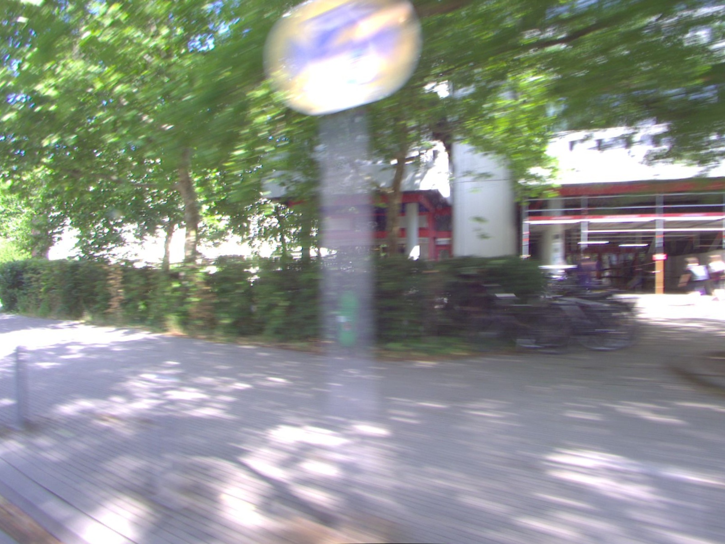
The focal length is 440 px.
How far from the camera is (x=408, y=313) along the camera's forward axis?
8.49m

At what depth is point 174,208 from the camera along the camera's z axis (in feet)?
80.8

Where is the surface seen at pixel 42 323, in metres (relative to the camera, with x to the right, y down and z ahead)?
(-9.76, 1.50, 14.25)

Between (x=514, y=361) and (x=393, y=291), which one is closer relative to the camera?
(x=514, y=361)

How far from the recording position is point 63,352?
8791 millimetres

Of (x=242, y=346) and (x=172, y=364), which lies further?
(x=242, y=346)

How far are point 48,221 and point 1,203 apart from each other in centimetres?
4707

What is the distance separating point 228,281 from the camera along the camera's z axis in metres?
11.7

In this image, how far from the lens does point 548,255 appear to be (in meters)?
24.2

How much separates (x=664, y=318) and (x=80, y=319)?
18.1 m

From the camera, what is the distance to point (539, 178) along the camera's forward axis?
13037 millimetres

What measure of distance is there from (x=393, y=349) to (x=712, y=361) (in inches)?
192

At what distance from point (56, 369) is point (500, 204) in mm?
22135

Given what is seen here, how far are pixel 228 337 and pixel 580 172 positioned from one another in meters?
7.97

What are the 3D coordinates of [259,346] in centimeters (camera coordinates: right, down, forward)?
(-202, 142, 895)

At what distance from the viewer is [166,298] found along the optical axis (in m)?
11.6

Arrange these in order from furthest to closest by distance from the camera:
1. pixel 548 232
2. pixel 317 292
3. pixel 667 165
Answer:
pixel 548 232
pixel 317 292
pixel 667 165

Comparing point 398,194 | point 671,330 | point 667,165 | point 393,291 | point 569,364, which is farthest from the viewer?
point 398,194

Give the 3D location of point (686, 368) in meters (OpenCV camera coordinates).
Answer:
(4.31, 1.24, 5.64)

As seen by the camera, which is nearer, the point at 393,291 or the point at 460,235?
the point at 393,291

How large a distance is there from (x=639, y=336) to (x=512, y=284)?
262cm

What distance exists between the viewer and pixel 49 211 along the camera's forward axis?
2607cm

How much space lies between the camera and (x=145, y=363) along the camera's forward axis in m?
7.43
